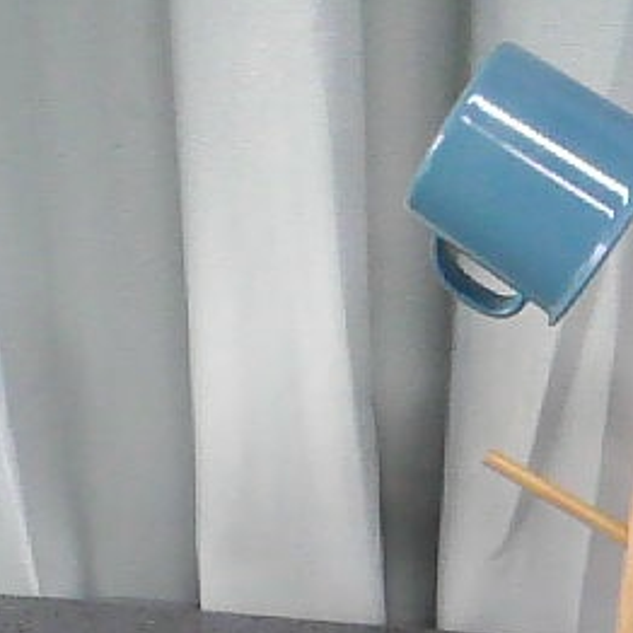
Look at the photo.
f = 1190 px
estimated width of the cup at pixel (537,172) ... 6.7 cm
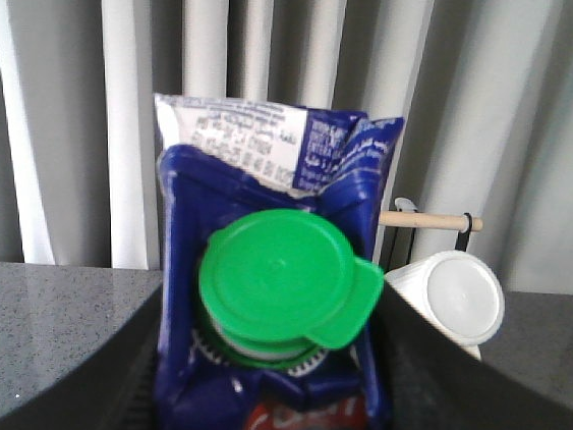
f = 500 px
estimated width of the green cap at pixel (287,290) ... 3.1 cm
